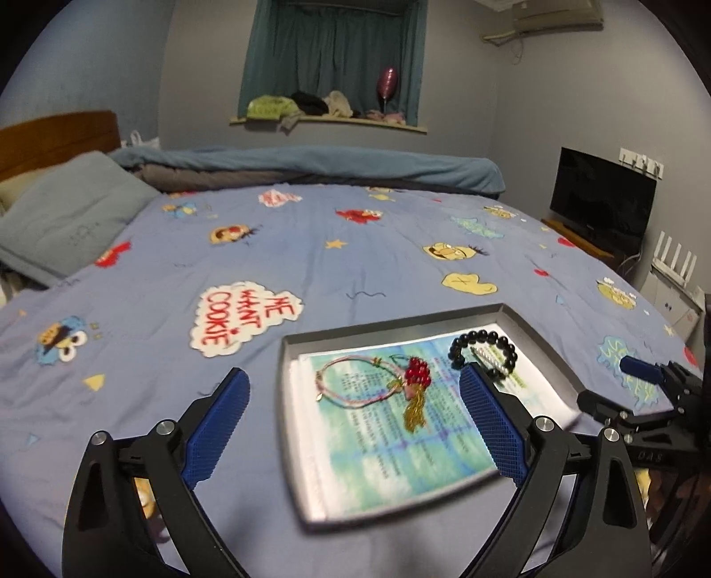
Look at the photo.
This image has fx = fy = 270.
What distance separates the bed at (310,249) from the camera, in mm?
530 mm
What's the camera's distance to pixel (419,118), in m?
1.948 m
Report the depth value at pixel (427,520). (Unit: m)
0.147 m
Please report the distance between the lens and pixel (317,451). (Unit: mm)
200 mm
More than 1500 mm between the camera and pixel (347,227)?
no
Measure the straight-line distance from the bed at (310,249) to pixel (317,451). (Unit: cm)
40.0 cm
